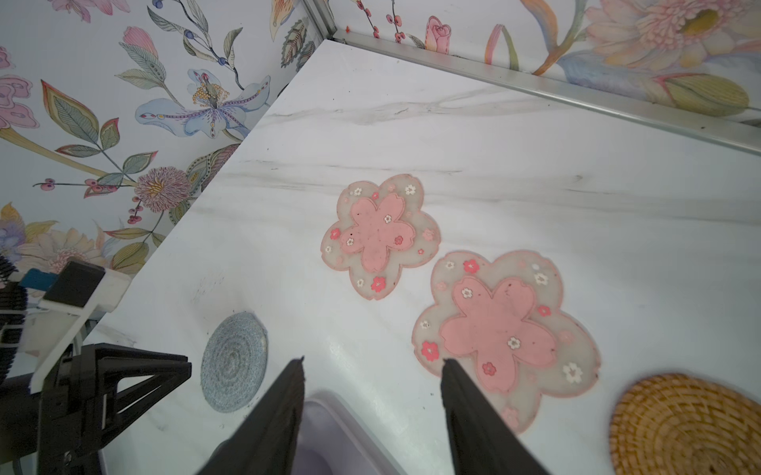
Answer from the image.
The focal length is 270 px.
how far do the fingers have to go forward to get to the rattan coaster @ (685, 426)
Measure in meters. 0.049
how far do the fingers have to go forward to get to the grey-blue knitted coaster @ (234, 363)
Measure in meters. 0.173
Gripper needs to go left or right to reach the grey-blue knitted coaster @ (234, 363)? left
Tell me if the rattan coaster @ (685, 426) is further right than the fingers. yes
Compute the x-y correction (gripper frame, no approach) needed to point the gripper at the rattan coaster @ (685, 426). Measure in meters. right: 0.221 / down: 0.114
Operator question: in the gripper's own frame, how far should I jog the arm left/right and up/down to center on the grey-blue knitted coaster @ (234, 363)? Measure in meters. left: 0.182 / down: 0.216
